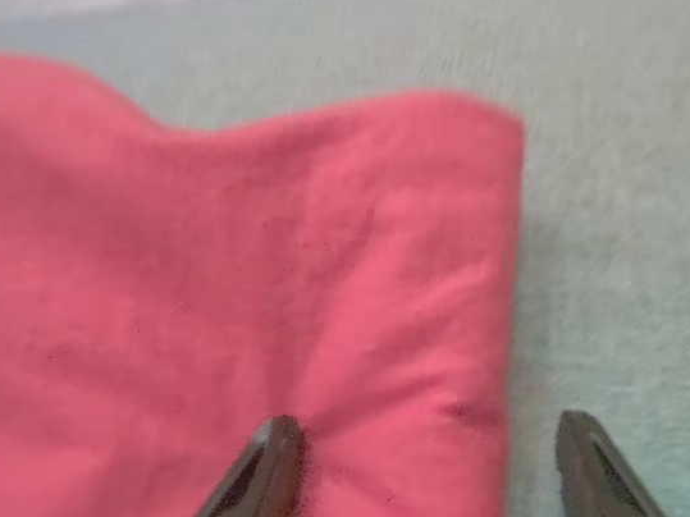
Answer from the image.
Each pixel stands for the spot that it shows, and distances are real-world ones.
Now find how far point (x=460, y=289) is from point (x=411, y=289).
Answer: 0.8 centimetres
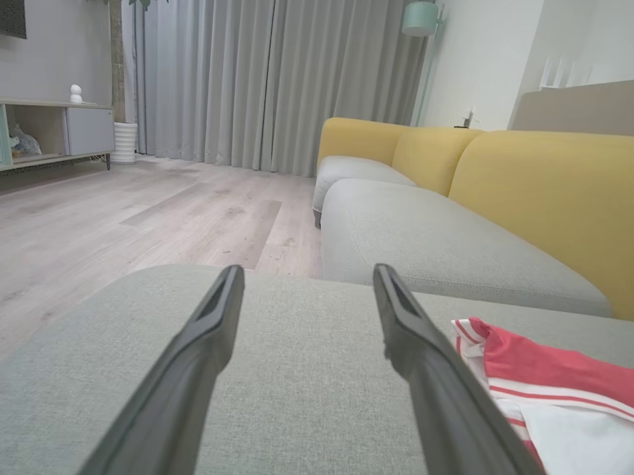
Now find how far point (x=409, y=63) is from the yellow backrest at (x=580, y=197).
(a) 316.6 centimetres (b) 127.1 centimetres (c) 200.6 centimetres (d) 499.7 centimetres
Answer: a
